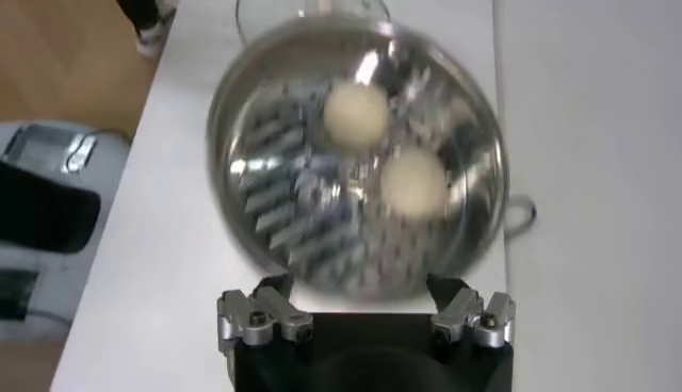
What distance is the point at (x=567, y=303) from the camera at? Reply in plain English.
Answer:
The point at (x=567, y=303) sits about 22 inches away.
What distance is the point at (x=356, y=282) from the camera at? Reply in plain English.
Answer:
The point at (x=356, y=282) sits about 14 inches away.
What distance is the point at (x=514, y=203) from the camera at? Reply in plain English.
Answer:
The point at (x=514, y=203) sits about 23 inches away.
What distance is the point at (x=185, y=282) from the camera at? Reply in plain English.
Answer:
The point at (x=185, y=282) sits about 18 inches away.
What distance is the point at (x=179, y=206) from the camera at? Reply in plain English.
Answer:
The point at (x=179, y=206) sits about 19 inches away.
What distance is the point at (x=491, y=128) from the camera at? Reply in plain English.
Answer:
The point at (x=491, y=128) sits about 14 inches away.
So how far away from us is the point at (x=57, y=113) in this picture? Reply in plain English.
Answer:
The depth is 49 inches.
